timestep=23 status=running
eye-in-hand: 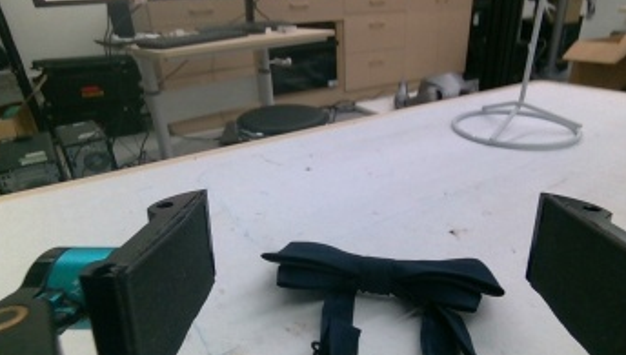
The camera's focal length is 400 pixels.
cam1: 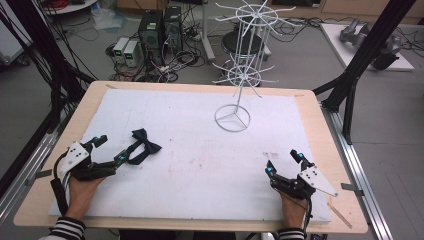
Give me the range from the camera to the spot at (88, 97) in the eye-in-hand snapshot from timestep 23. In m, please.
2.35 metres
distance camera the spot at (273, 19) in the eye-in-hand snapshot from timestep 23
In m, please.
2.64 metres
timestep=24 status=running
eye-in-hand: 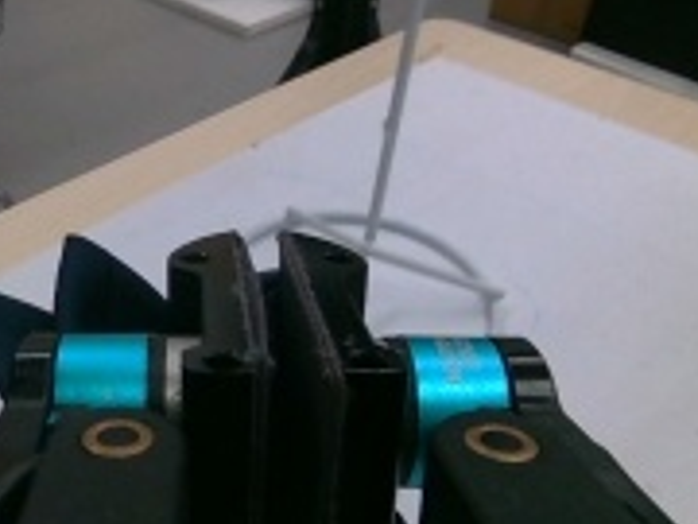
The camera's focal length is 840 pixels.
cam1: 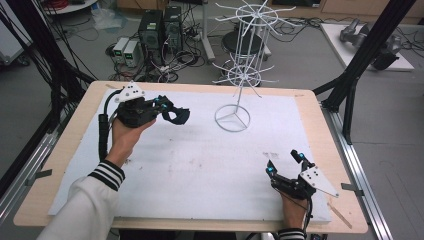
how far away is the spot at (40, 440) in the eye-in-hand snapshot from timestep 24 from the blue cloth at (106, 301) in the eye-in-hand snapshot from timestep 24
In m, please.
0.07 metres
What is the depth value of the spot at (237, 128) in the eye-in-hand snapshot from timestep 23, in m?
1.30 metres
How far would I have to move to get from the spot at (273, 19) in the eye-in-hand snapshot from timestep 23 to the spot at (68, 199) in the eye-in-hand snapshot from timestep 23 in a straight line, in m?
2.53 metres
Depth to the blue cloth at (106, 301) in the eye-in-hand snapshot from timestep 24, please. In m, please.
0.14 metres
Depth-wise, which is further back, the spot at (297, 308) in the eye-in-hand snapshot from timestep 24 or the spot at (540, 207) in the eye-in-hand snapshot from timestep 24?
The spot at (540, 207) in the eye-in-hand snapshot from timestep 24
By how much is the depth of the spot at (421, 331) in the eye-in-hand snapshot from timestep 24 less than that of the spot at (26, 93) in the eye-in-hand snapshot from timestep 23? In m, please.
1.98 metres
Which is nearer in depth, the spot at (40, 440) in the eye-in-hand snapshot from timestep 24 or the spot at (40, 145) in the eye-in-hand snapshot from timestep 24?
The spot at (40, 440) in the eye-in-hand snapshot from timestep 24
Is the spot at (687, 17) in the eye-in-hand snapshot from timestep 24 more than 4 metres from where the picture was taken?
No
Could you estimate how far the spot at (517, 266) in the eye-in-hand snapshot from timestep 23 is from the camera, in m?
0.23 metres
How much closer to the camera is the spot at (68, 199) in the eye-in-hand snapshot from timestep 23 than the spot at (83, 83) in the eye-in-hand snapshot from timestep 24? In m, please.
1.60 metres
